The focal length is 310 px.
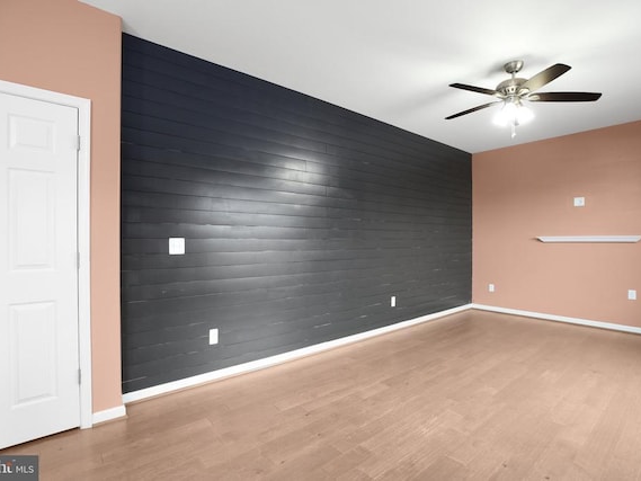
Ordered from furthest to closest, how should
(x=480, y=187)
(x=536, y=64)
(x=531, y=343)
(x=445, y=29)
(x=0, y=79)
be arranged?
1. (x=480, y=187)
2. (x=531, y=343)
3. (x=536, y=64)
4. (x=445, y=29)
5. (x=0, y=79)

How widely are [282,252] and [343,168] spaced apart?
136 cm

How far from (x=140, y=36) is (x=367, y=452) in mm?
3411

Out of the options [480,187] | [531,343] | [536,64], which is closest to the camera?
[536,64]

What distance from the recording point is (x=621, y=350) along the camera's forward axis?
3558mm

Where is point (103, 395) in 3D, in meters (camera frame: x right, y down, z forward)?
(-1.51, 1.08, 2.14)

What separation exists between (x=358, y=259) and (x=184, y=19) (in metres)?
2.95

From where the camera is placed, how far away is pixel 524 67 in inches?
112

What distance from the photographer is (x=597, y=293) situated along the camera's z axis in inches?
177

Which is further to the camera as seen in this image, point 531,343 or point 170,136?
point 531,343

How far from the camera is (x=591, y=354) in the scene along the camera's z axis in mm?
3451

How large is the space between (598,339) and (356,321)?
3146 millimetres

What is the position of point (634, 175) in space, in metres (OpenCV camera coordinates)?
(4.30, -0.89, 4.19)

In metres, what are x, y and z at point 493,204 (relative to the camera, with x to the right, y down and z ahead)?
(3.15, -0.66, 5.57)

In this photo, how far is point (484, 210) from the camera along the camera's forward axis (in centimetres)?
569

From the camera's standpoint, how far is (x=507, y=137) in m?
4.88

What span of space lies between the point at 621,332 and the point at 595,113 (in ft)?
9.84

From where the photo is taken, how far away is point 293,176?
131 inches

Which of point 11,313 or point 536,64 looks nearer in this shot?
point 11,313

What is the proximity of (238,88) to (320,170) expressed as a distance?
1.20 metres

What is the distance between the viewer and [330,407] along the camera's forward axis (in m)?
2.35

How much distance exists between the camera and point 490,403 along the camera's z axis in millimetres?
2390

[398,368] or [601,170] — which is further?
[601,170]
